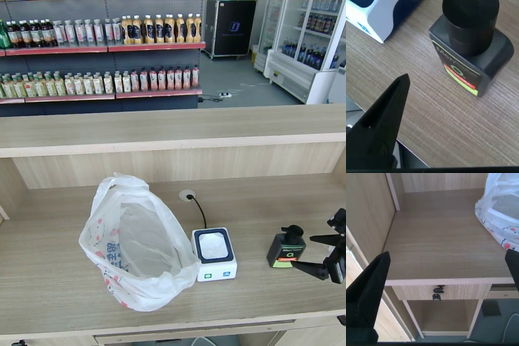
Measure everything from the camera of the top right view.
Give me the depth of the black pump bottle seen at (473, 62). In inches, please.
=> 4.3 inches
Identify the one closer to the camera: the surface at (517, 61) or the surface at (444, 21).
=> the surface at (444, 21)
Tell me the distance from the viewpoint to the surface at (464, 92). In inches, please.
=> 8.1 inches
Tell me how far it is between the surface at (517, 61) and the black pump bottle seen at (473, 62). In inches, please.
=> 5.0 inches
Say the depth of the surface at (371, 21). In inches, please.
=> 8.1 inches
